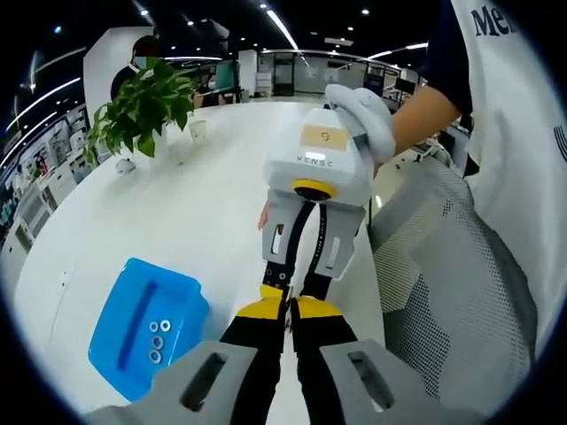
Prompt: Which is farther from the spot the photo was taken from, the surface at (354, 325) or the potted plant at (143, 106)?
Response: potted plant at (143, 106)

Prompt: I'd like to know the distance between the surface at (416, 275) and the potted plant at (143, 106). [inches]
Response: 26.1

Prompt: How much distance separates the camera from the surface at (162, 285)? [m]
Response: 0.202

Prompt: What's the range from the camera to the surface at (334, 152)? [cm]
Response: 9.3

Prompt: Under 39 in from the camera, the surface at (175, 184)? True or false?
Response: true

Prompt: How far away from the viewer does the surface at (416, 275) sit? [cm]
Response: 21.6

